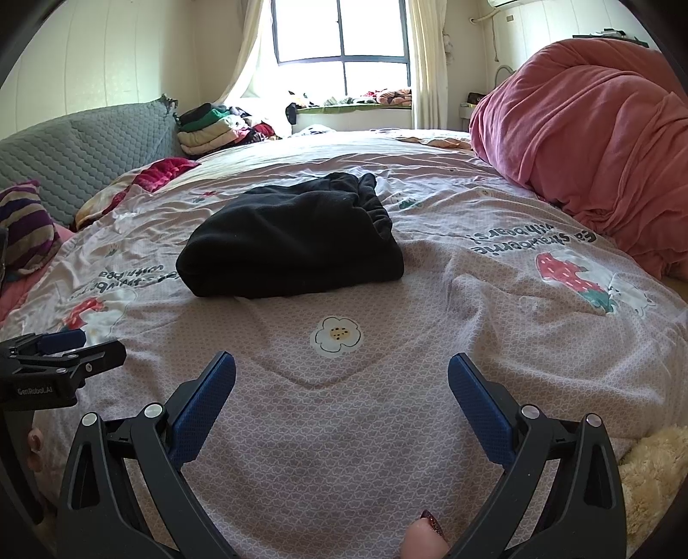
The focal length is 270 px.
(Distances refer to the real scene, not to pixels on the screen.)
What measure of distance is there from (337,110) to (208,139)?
149.5 centimetres

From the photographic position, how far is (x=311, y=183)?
0.35 meters

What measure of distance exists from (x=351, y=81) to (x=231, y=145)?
2.11m

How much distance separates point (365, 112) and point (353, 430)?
9.978 ft

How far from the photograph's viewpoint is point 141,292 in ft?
0.85

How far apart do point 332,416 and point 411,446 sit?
0.04 metres

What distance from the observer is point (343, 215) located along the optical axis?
20.1 centimetres

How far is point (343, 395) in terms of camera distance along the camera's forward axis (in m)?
0.14

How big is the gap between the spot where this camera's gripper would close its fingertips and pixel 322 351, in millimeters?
35

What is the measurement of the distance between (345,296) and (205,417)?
147 mm

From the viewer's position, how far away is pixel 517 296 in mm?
167

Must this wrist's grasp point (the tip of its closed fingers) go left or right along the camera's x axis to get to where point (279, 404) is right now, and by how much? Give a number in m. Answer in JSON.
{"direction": "left", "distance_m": 0.036}

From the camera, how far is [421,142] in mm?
965

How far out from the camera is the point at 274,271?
0.21m

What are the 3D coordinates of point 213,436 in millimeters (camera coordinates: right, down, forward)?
(-71, 85, 116)

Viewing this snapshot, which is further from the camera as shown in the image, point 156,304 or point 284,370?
point 156,304

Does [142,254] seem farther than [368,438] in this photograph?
Yes

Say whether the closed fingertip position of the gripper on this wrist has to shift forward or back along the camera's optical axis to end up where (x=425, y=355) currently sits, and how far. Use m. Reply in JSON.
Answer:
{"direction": "forward", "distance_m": 0.021}

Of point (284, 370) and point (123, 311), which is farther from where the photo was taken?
point (123, 311)

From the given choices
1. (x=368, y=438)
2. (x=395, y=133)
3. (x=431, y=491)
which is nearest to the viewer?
(x=431, y=491)

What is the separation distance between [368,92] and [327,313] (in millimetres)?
3260

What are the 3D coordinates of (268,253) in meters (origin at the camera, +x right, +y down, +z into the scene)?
(-0.058, -0.023, 0.203)

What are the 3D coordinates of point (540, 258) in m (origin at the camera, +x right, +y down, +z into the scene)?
(0.225, -0.028, 0.237)

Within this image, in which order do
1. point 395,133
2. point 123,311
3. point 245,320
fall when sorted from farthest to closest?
point 395,133, point 123,311, point 245,320

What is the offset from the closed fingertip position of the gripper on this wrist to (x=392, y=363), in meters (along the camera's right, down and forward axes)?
(0.029, 0.011, 0.019)

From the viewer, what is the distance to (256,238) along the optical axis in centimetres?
20.6

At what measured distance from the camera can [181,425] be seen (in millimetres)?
60
